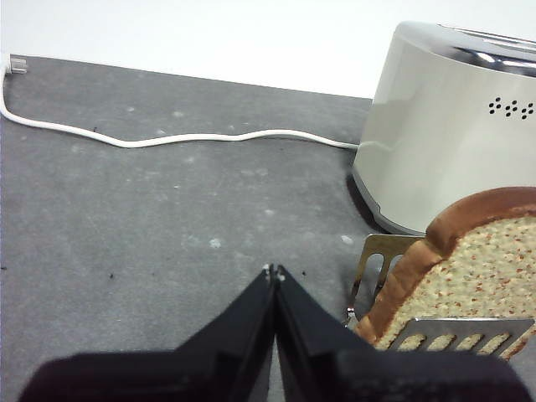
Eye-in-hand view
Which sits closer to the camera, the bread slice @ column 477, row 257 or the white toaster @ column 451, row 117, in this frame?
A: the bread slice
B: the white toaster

A

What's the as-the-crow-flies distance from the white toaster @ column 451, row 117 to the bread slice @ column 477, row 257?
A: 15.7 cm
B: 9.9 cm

A

